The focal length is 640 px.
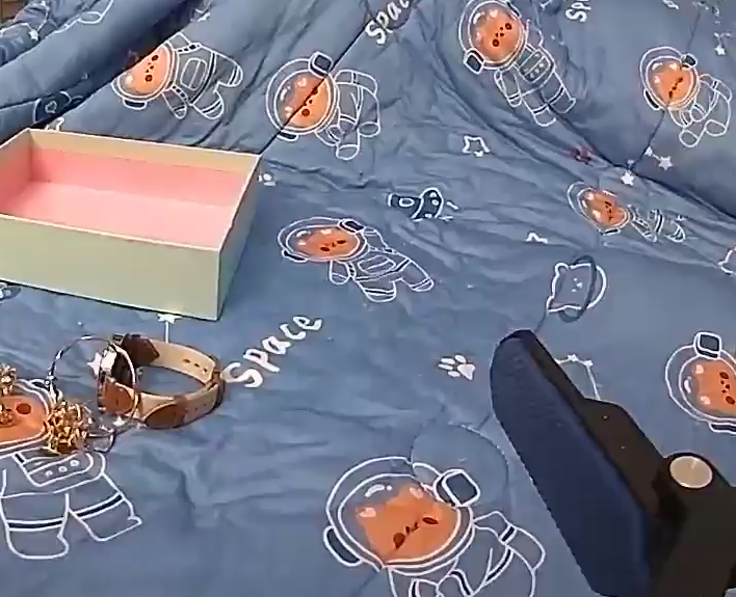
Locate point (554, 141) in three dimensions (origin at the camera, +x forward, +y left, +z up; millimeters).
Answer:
(588, -184, 141)

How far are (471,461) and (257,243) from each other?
229 millimetres

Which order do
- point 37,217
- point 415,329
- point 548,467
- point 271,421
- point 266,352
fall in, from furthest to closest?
point 37,217 → point 415,329 → point 266,352 → point 271,421 → point 548,467

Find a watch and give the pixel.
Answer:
(164, 381)

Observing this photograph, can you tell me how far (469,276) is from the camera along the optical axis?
0.450 metres

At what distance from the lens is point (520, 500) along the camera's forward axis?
0.964 feet

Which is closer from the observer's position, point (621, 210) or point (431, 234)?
point (431, 234)

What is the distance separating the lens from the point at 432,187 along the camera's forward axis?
556mm

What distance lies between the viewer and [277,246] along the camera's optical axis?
0.452 metres

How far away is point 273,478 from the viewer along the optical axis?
28.1cm

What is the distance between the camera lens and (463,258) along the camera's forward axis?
0.470 meters

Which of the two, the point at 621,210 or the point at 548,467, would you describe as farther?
the point at 621,210

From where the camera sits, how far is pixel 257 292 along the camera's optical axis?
15.83 inches

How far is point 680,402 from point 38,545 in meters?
0.342

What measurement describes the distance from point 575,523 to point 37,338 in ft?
1.033

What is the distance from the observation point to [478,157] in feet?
1.887

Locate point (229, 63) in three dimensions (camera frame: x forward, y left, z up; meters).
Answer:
(0.520, 0.118, 0.204)

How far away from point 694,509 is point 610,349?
34.2cm
